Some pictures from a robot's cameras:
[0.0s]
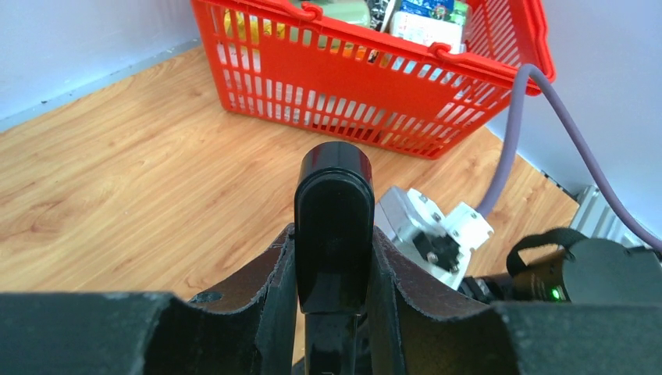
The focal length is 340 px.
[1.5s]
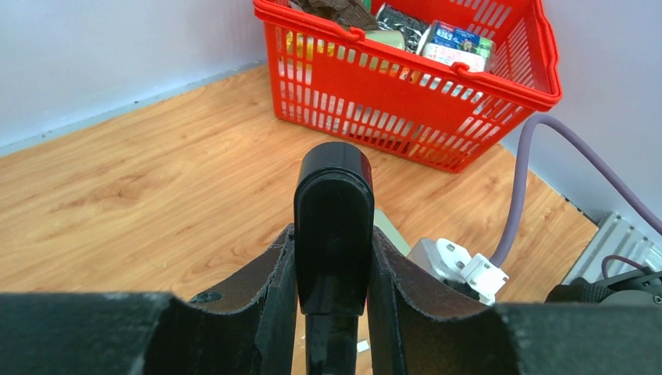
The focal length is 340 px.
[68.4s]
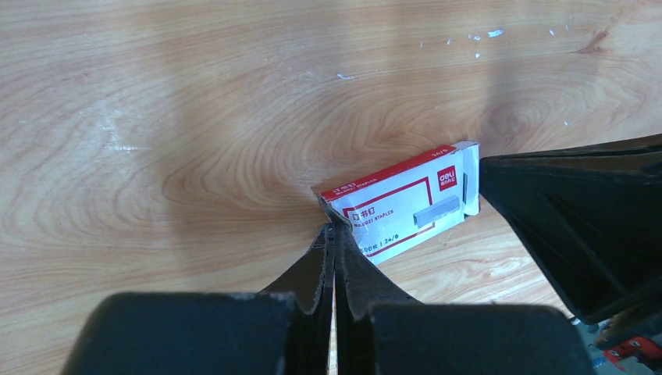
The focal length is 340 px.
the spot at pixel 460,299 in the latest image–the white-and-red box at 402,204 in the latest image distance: 95 mm
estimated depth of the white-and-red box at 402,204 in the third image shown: 147 mm
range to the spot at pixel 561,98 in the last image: 187 mm
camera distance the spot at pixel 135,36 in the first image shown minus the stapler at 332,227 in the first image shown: 424 mm
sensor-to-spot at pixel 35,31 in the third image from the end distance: 430 mm
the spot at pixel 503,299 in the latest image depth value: 223 mm
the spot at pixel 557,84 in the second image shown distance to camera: 469 mm
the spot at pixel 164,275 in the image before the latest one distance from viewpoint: 466 mm
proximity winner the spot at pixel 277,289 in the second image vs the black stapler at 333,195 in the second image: the spot at pixel 277,289 in the second image
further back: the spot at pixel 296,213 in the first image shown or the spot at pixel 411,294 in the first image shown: the spot at pixel 296,213 in the first image shown
